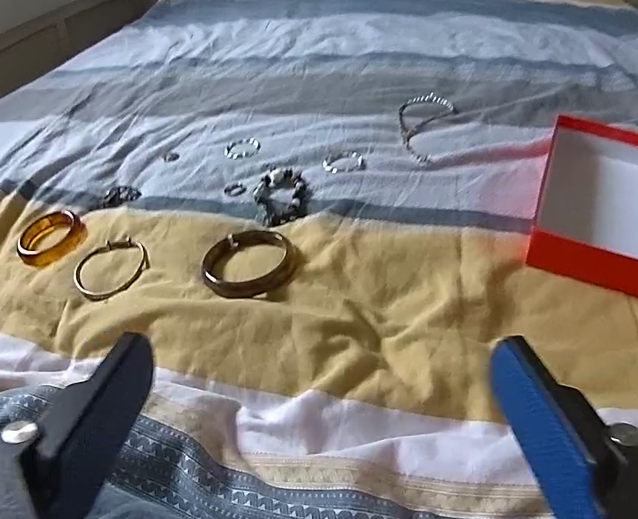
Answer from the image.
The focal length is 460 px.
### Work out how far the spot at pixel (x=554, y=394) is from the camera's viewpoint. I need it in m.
Approximately 0.086 m

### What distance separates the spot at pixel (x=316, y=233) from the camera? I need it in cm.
Approximately 37.7 cm

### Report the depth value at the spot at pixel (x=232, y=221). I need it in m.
Approximately 0.406 m

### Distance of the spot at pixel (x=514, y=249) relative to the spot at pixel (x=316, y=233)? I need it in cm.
Approximately 16.5 cm

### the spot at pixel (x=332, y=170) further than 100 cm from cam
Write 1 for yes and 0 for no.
0

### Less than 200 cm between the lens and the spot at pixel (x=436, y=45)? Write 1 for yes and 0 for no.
1

